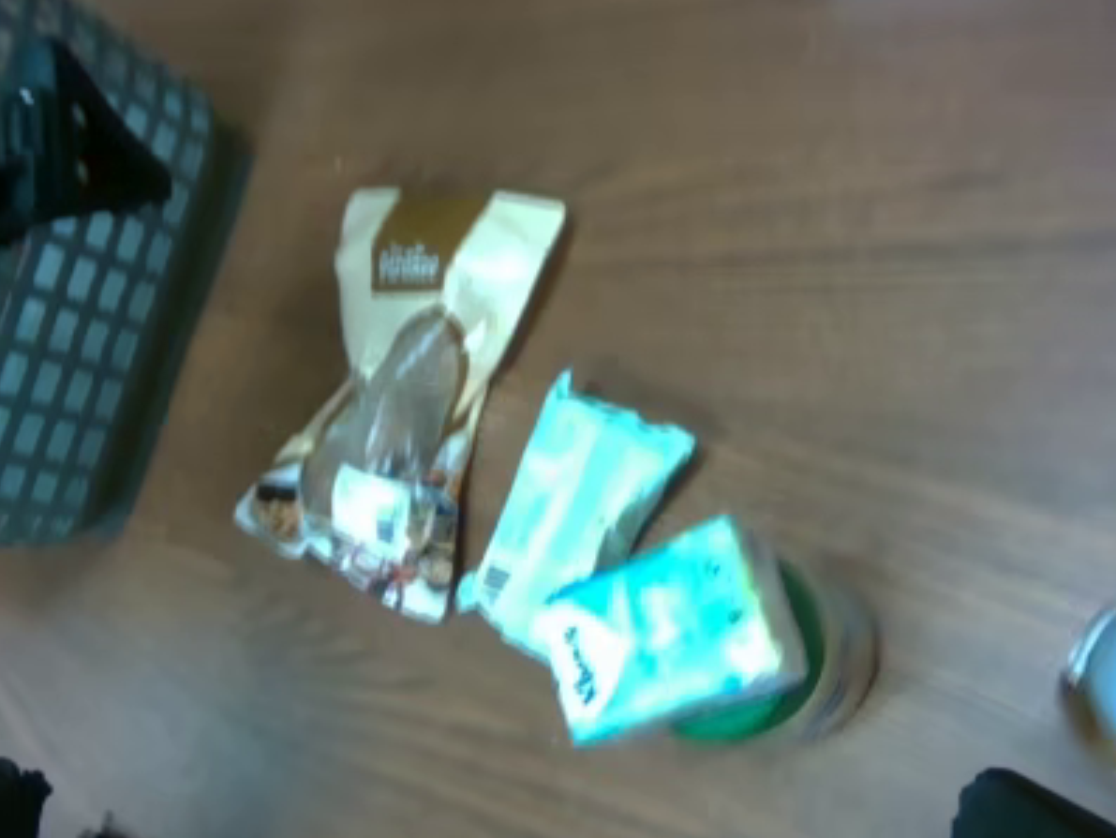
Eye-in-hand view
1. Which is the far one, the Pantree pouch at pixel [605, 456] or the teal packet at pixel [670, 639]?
Pantree pouch
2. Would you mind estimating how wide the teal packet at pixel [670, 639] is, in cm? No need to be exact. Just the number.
5
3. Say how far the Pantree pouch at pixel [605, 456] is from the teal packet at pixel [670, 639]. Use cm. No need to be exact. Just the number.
14
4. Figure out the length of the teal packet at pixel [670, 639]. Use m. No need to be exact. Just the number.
0.08
